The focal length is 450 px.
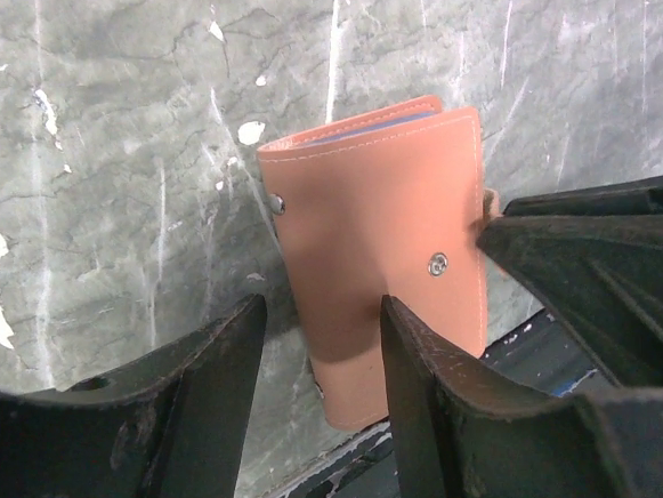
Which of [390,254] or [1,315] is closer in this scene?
[1,315]

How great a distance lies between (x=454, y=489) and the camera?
0.069 m

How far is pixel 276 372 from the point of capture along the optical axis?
16.5 centimetres

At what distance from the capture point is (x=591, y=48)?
0.646 ft

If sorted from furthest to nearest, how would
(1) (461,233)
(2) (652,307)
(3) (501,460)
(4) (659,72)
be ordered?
(4) (659,72), (1) (461,233), (2) (652,307), (3) (501,460)

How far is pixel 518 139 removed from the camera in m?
0.191

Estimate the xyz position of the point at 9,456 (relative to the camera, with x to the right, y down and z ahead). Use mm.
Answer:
(-30, 20, 42)

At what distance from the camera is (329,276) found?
0.143m

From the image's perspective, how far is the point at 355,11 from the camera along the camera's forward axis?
0.141m

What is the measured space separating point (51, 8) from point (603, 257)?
0.504 feet

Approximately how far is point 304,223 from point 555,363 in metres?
0.193

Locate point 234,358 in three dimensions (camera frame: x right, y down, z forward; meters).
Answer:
(-0.024, 0.028, 0.113)

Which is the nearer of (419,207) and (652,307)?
(652,307)

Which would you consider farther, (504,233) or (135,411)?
(504,233)

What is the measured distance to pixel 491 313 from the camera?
8.39 inches

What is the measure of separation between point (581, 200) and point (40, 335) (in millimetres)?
165

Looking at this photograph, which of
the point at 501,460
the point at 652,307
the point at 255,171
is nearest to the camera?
the point at 501,460

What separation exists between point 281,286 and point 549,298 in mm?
88

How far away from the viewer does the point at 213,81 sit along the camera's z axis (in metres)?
0.127

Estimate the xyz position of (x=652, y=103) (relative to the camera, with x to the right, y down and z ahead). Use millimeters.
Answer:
(168, -76, 230)

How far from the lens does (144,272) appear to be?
133 mm

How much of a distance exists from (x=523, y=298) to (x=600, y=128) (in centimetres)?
9.1

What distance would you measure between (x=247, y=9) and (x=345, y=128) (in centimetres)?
4.5
